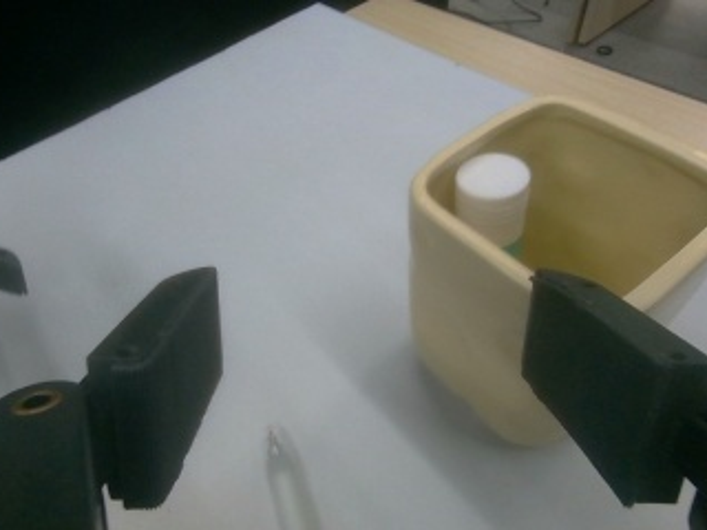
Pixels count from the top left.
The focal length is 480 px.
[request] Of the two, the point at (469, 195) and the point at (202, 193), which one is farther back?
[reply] the point at (202, 193)
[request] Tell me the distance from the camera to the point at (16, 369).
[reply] 10.4 inches
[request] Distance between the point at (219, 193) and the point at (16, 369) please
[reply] 6.6 inches
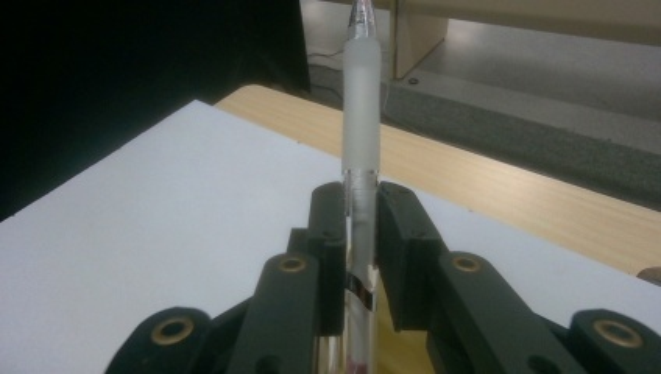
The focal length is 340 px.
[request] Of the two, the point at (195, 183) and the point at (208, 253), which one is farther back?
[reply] the point at (195, 183)
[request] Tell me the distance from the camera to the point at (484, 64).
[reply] 71.6 inches
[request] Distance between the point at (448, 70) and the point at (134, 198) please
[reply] 70.9 inches
